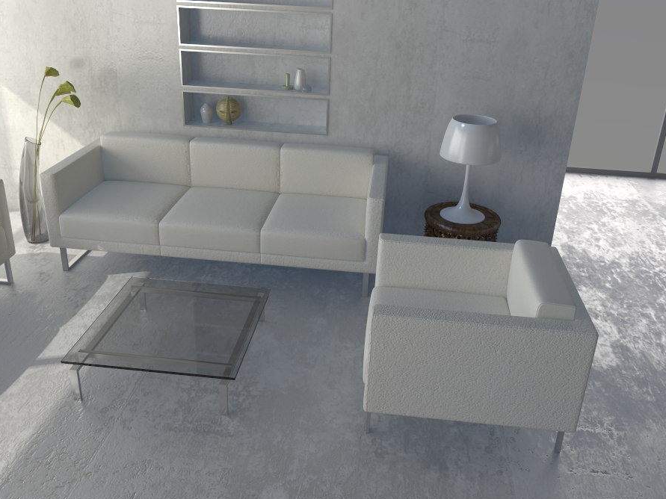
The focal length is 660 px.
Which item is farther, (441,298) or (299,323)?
(299,323)

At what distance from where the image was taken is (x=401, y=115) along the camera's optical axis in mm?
4087

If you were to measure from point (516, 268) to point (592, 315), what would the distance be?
3.64 feet

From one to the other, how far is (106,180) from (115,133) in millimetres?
309

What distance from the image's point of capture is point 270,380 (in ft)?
9.77

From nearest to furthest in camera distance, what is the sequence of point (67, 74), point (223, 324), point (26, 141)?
point (223, 324)
point (26, 141)
point (67, 74)

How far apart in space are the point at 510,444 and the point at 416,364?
0.58 metres

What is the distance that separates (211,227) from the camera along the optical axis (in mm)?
3611

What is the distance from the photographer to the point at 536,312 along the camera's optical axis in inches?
94.7

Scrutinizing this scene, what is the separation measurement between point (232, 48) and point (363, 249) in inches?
59.9

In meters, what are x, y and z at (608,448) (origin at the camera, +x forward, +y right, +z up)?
(2.66, 1.10, -0.80)

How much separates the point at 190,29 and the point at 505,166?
2179 millimetres

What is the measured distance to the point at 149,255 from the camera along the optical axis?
409 centimetres

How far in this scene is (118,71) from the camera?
4.16 metres

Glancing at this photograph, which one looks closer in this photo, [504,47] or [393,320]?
[393,320]

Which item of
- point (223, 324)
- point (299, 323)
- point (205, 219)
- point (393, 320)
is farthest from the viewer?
point (205, 219)

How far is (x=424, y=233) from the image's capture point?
3.98m

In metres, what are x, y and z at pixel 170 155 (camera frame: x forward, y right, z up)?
(4.10, -1.01, 0.59)

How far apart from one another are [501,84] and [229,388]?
2.39m

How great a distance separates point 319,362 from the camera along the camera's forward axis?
312cm

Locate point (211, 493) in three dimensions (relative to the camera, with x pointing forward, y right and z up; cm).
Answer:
(236, -43, -87)

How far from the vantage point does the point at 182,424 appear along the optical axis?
2.69 metres
